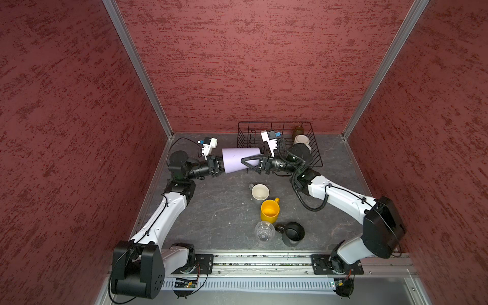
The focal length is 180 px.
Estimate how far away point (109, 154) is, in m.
0.734
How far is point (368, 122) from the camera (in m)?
1.054
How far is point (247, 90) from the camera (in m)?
1.013
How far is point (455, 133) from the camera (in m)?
0.606
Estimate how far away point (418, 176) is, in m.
0.740
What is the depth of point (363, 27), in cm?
79.4
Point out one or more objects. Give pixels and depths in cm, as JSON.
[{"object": "brown gold textured cup", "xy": [299, 130], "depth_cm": 113.3}, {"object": "small cream mug", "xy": [259, 191], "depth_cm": 90.4}, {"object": "clear glass cup", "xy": [264, 231], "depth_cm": 83.5}, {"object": "yellow mug", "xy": [270, 208], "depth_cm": 88.1}]
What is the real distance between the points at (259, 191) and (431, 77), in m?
0.821
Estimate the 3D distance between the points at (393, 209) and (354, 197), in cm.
8.6
